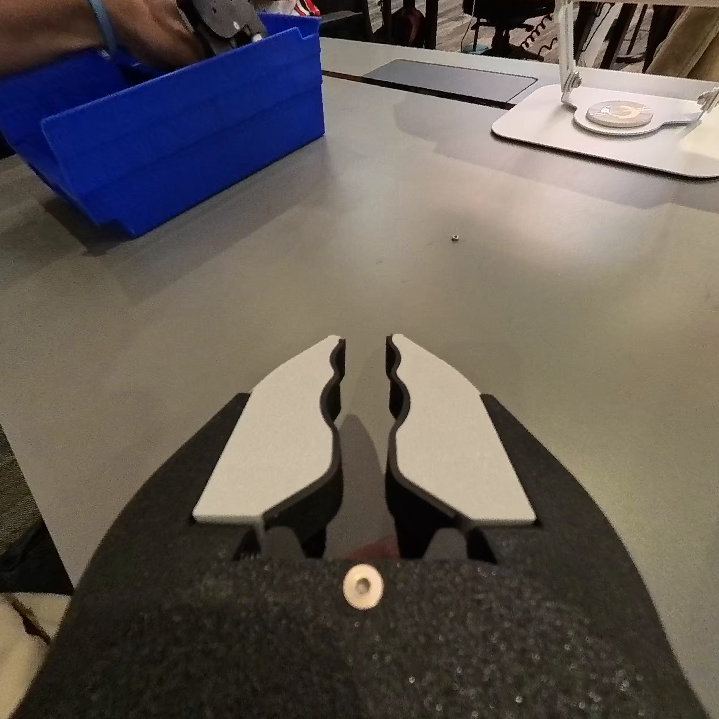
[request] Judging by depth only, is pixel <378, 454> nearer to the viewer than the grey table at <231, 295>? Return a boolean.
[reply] True
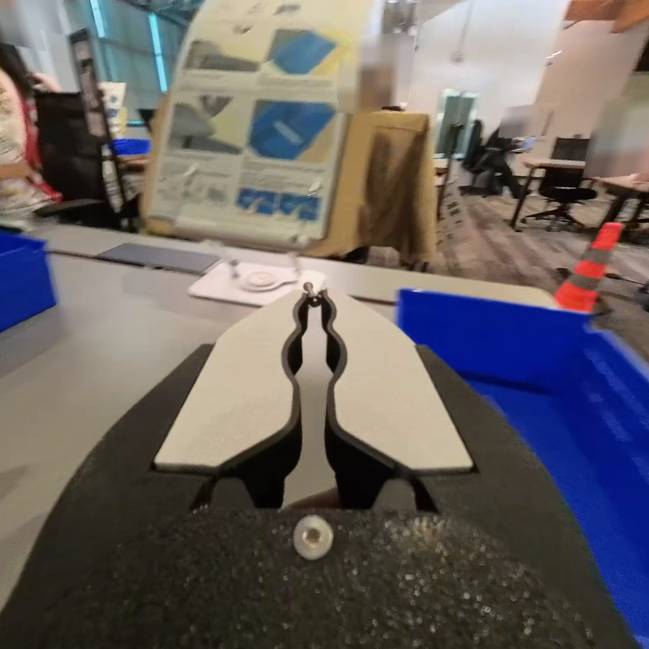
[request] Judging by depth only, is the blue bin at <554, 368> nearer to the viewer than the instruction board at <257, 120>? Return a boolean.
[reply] True
